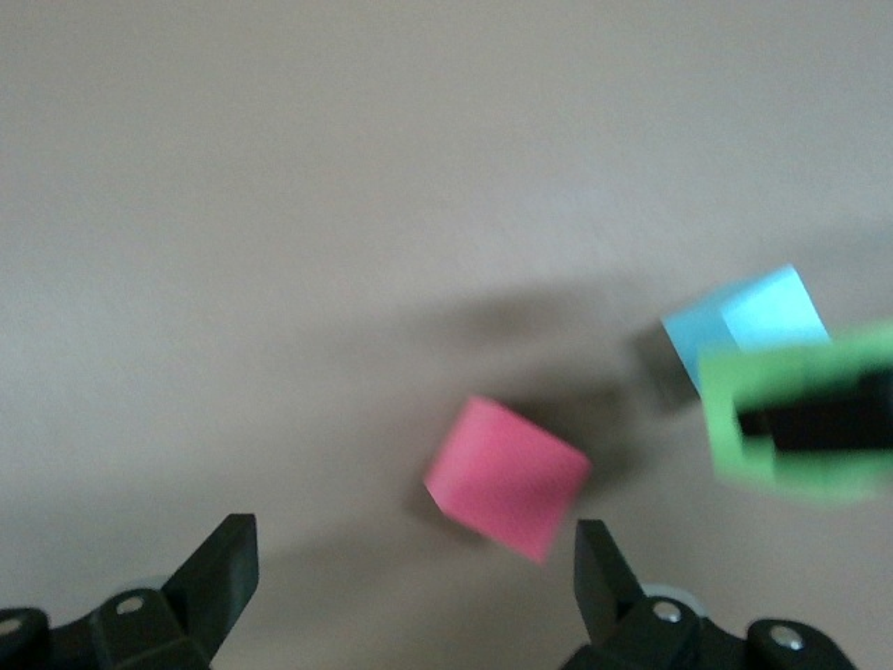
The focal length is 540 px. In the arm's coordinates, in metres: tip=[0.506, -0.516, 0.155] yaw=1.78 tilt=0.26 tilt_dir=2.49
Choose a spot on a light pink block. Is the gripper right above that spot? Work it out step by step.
Light pink block: pixel (504, 478)
Spot straight below the gripper: (382, 467)
Offset right in the image ~ 0.058 m
Offset up in the image ~ 0.001 m
Image right, in the arm's axes = (cos(yaw), sin(yaw)) = (cos(1.78), sin(1.78)) = (-0.208, 0.978)
Image up, in the arm's axes = (-sin(yaw), cos(yaw)) = (-0.978, -0.208)
Move = offset right * image right + offset up * image up = 0.058 * (-0.208, 0.978) + 0.001 * (-0.978, -0.208) = (-0.013, 0.057) m
Goal = tip + move = (0.506, -0.516) + (-0.013, 0.057) = (0.493, -0.459) m
Distance to move = sqrt((-0.013)**2 + 0.057**2) = 0.058 m
Lined up (within 0.02 m)? 0.058 >= 0.02, so no
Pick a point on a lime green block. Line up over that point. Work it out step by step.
Lime green block: pixel (740, 380)
Spot straight below the gripper: (382, 467)
Offset right in the image ~ 0.148 m
Offset up in the image ~ 0.048 m
Image right, in the arm's axes = (cos(yaw), sin(yaw)) = (cos(1.78), sin(1.78)) = (-0.208, 0.978)
Image up, in the arm's axes = (-sin(yaw), cos(yaw)) = (-0.978, -0.208)
Move = offset right * image right + offset up * image up = 0.148 * (-0.208, 0.978) + 0.048 * (-0.978, -0.208) = (-0.078, 0.135) m
Goal = tip + move = (0.506, -0.516) + (-0.078, 0.135) = (0.428, -0.381) m
Distance to move = sqrt((-0.078)**2 + 0.135**2) = 0.156 m
Lined up before moving (within 0.02 m)? 0.156 >= 0.02, so no
